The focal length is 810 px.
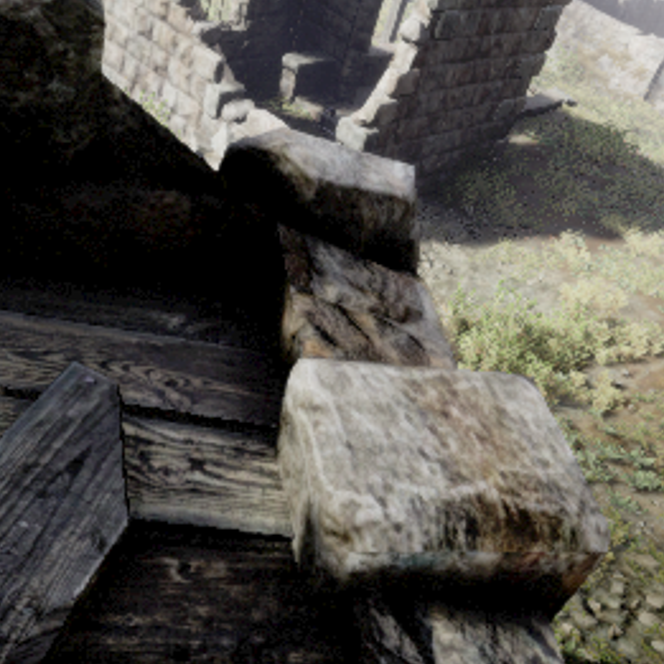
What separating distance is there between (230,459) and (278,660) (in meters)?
0.59

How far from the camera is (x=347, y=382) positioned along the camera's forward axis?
2105 millimetres

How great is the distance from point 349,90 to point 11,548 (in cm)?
1837

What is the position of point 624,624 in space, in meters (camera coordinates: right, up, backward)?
(2.60, -2.62, -6.91)

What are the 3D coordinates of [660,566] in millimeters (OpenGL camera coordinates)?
(3201, -2306, -7665)

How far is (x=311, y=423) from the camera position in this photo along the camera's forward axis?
6.49 ft

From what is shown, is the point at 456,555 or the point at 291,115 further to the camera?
the point at 291,115

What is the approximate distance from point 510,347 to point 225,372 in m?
8.80

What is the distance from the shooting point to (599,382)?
36.3ft

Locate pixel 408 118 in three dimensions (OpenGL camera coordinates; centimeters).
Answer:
(124, 335, -1391)

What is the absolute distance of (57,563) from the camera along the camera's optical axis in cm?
167

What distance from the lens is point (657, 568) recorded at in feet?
25.5

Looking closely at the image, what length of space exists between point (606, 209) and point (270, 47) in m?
8.24

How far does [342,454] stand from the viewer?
189 cm

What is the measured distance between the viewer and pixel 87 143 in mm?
2362

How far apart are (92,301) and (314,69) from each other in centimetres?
1686

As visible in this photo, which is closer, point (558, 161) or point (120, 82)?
point (120, 82)

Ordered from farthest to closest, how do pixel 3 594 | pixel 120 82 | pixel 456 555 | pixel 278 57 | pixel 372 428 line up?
pixel 278 57 > pixel 120 82 > pixel 372 428 > pixel 456 555 > pixel 3 594

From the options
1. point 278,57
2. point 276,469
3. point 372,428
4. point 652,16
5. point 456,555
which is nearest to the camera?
point 456,555

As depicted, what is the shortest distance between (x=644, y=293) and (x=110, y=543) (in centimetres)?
1271

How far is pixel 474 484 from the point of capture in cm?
195

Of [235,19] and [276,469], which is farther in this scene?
[235,19]

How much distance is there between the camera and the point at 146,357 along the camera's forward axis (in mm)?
2413
